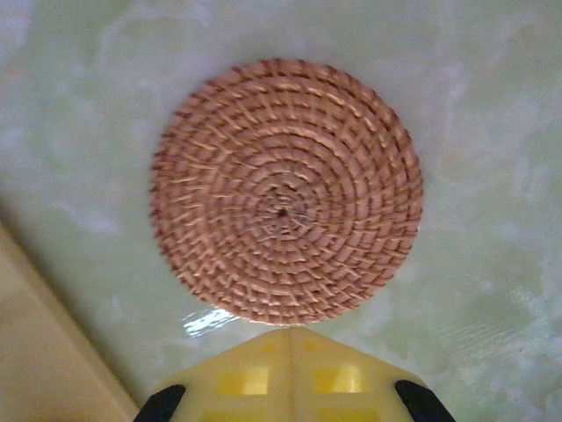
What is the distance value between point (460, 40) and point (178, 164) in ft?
0.367

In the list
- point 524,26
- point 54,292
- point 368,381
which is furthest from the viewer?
point 54,292

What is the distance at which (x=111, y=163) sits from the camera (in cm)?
13.4

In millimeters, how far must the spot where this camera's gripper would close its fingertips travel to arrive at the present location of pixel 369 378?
31

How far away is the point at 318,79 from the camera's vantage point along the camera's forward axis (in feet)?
0.399

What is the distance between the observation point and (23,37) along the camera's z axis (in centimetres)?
12.2

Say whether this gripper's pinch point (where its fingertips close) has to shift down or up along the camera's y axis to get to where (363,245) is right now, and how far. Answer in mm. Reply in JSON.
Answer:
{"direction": "up", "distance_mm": 23}

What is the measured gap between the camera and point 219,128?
0.127m

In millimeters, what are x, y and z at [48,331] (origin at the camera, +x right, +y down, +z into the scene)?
(-107, 55, 154)

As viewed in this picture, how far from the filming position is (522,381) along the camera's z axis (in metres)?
0.163

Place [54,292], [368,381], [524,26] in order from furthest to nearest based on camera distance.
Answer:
[54,292] → [524,26] → [368,381]

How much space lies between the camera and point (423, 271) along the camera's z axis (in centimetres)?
14.6

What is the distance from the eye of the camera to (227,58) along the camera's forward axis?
12.3 centimetres

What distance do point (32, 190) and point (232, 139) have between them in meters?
0.086

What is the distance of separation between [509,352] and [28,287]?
218mm

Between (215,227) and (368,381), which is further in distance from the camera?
(215,227)

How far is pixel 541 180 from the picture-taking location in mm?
134

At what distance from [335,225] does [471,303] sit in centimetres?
7.4

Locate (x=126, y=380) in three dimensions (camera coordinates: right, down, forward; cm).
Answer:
(-7.7, 8.2, 16.5)

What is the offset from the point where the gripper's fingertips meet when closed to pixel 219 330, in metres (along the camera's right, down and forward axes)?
(-0.031, 0.018, 0.064)

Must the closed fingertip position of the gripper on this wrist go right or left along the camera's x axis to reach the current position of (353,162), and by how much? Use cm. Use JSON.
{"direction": "right", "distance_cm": 2.5}

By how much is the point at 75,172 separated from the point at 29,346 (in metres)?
0.087

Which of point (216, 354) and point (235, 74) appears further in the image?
point (216, 354)

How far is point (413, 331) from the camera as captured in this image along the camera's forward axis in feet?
0.510

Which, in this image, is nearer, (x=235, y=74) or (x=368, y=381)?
(x=368, y=381)

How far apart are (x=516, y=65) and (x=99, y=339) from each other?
0.680 feet

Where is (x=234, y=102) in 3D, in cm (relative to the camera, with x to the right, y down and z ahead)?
(-1.8, -3.9, 12.4)
